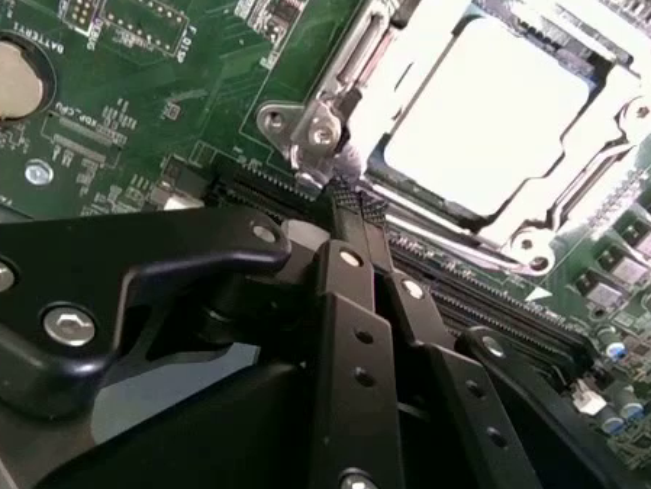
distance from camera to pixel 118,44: 14.5 cm.
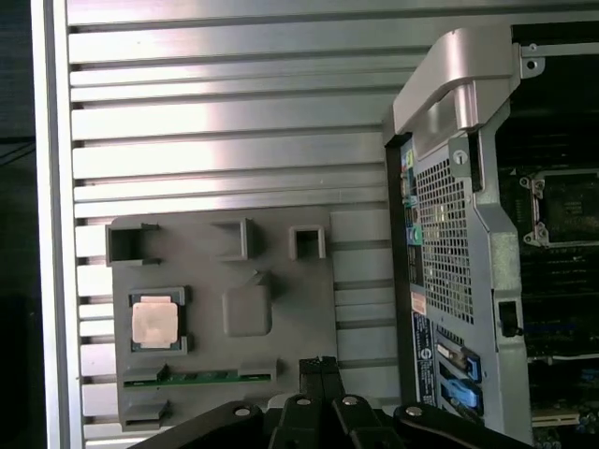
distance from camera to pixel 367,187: 37.9 cm.
